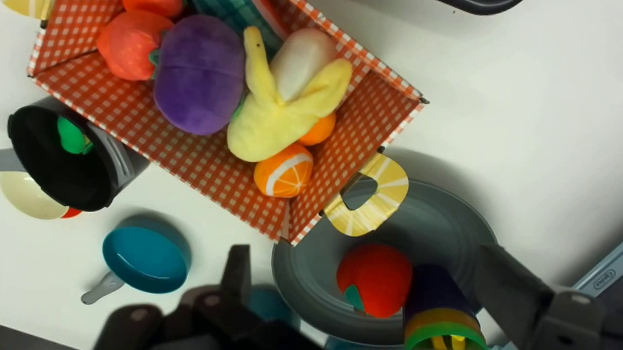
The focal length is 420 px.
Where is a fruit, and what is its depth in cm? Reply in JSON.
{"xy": [375, 279], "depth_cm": 43.5}
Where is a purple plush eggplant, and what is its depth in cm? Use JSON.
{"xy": [199, 76], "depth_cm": 29.5}
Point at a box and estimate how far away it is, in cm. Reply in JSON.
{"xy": [182, 161], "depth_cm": 37.2}
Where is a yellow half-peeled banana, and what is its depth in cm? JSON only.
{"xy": [267, 127], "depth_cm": 32.4}
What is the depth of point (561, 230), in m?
0.448
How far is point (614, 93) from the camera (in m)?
0.367
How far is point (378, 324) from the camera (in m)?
0.543
